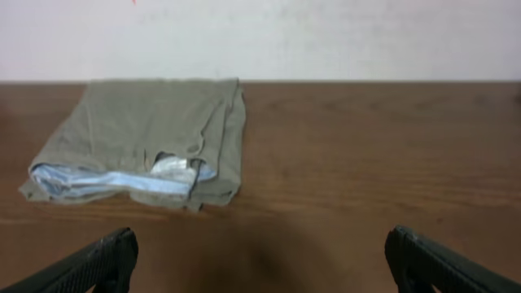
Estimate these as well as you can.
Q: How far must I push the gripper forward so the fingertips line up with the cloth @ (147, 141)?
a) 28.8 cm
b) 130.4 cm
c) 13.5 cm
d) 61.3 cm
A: a) 28.8 cm
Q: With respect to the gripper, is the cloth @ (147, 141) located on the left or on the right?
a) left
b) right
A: a) left
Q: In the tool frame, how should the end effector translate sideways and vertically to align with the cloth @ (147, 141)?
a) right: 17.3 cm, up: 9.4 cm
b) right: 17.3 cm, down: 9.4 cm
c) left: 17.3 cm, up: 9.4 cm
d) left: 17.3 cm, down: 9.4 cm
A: d) left: 17.3 cm, down: 9.4 cm
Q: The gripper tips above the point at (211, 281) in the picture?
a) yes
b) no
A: a) yes
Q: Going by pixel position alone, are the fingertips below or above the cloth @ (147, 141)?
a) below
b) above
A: a) below
